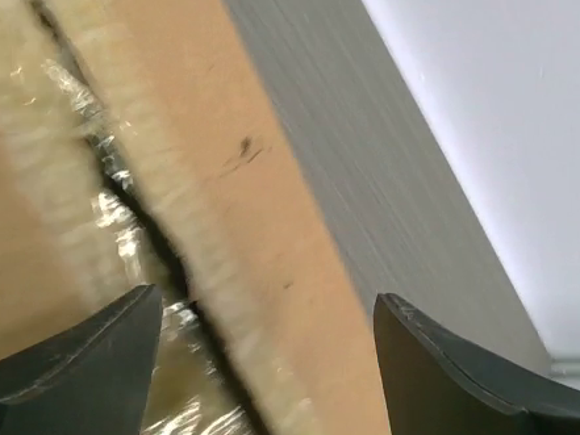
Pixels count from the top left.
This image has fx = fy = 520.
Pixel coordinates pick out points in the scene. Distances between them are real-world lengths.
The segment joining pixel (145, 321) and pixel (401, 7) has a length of 0.51 m.
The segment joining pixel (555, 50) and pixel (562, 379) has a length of 0.47 m.
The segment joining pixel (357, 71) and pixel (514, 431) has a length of 0.47 m.
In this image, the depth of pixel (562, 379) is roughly 0.73 m.
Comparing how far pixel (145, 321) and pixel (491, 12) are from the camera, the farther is pixel (491, 12).
